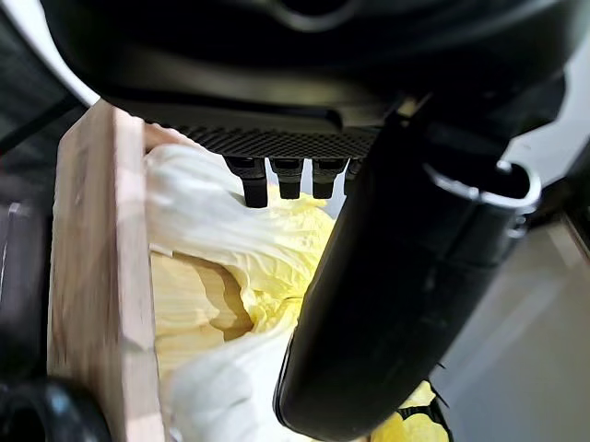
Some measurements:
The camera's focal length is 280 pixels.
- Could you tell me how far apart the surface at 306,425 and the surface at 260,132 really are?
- 6.6cm.
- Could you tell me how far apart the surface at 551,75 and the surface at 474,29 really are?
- 1.7cm.
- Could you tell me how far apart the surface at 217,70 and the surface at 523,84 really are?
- 4.8cm.
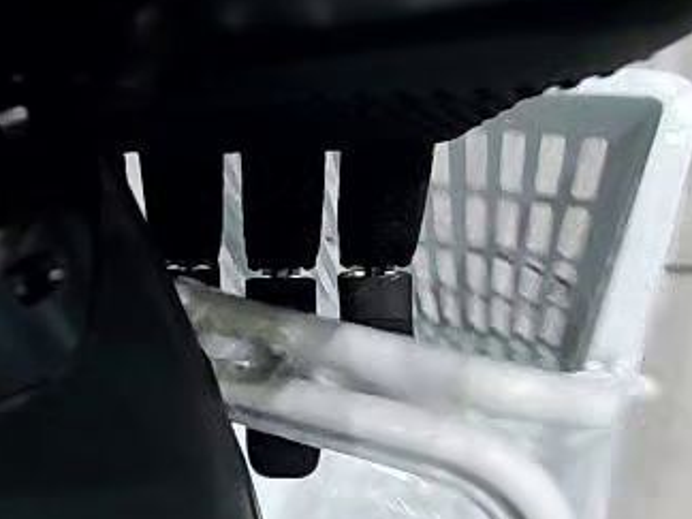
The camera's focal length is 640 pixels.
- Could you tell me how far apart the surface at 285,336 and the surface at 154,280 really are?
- 4.9cm.
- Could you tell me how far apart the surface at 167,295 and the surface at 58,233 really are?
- 1.4cm.
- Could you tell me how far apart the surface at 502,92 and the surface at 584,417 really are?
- 9.2cm.
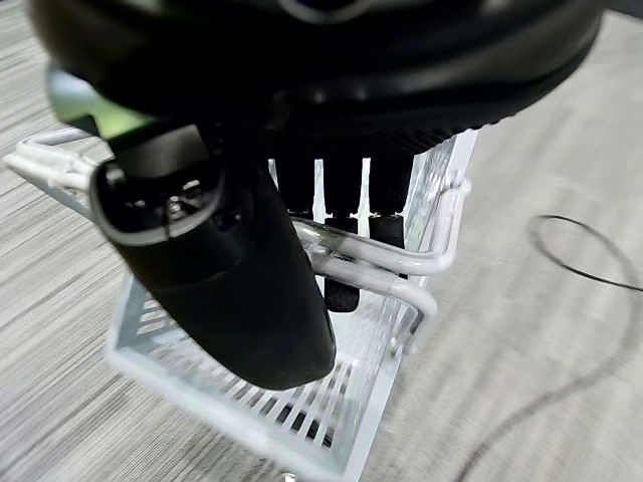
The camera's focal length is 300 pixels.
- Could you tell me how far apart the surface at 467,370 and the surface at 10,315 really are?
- 90.8cm.
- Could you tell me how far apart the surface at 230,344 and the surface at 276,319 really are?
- 1.2cm.
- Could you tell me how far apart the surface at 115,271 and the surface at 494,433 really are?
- 80.5cm.
